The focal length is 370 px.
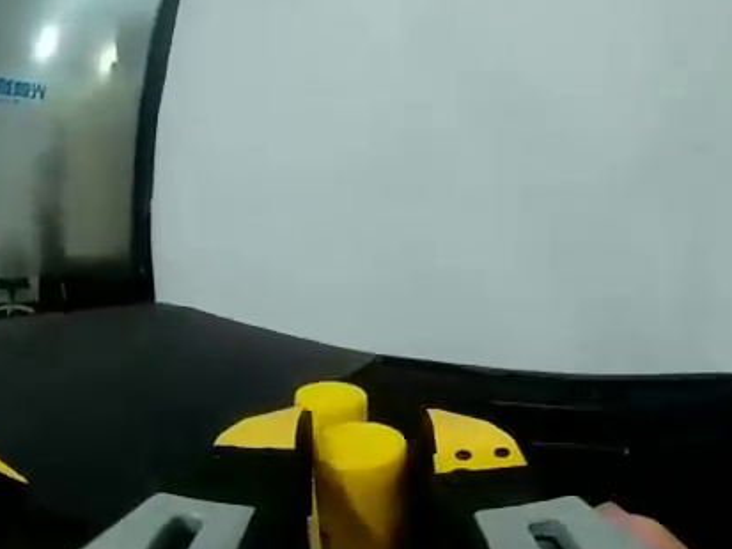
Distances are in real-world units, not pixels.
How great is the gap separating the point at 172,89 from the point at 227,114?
0.301 metres

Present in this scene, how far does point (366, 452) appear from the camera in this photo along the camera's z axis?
0.331ft

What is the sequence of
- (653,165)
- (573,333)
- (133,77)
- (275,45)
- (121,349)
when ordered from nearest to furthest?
(653,165), (573,333), (121,349), (275,45), (133,77)

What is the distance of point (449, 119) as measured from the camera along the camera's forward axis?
45.4 centimetres

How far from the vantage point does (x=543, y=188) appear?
403mm

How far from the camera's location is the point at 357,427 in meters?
0.113

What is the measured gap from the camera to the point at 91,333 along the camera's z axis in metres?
0.522

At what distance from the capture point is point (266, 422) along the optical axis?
0.098 metres

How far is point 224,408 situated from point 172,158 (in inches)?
27.56

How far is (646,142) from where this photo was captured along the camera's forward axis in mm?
325

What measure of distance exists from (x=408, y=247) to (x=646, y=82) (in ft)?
1.269

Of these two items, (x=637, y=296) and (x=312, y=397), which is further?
(x=637, y=296)

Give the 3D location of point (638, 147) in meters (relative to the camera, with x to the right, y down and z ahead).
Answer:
(0.317, -0.140, 0.331)

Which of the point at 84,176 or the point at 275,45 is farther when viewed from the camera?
the point at 84,176

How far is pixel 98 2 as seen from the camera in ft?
2.008

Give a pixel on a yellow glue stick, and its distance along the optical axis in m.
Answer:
(360, 496), 0.095 m

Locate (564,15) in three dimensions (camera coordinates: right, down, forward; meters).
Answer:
(0.257, -0.329, 0.346)

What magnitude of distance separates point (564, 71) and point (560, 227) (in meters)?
0.196
